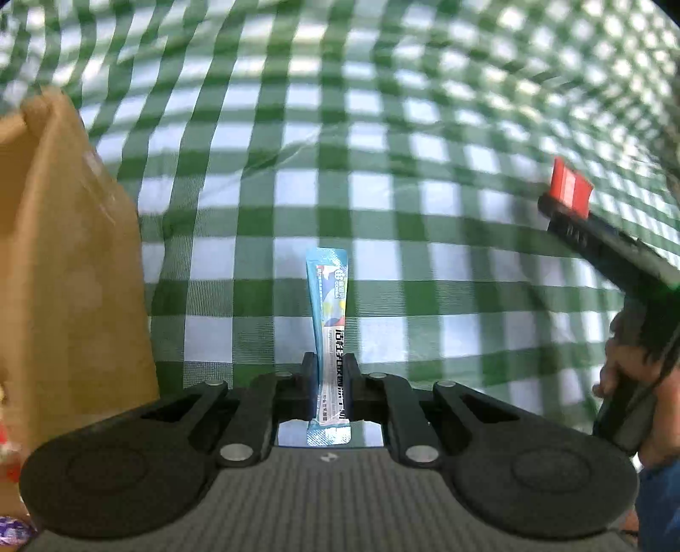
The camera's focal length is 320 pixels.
Depth of pixel x=312, y=170 from the viewer (centimetres)? A rough figure will do. Number only.
24
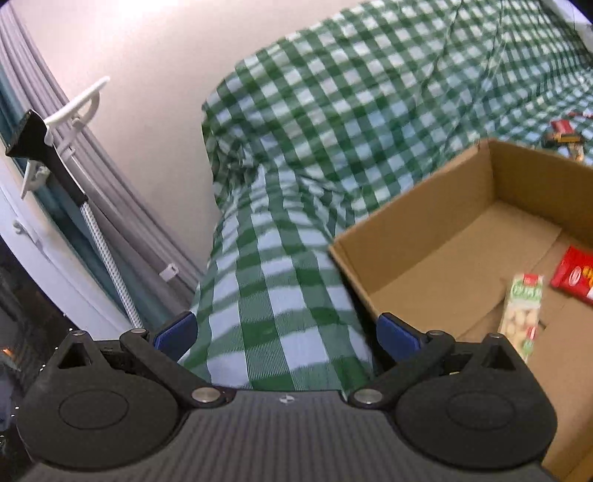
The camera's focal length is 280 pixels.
Depth of pixel x=446, y=125 from the viewer (centimetres)? A rough figure will do. Number only.
51
